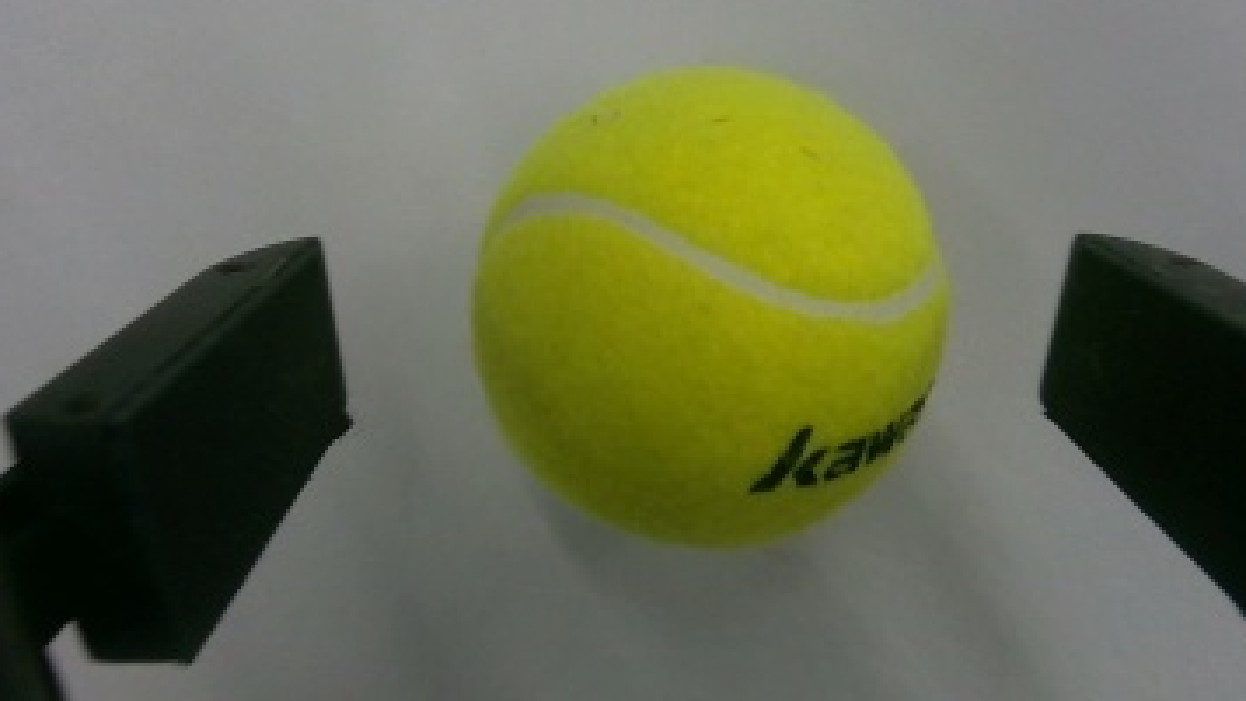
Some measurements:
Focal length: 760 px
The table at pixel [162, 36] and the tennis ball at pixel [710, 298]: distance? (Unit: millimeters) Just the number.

134

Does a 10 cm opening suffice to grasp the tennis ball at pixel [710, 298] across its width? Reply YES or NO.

YES.

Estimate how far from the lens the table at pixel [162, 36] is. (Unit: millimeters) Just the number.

151

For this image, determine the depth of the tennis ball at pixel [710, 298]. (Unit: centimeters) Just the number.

8.1

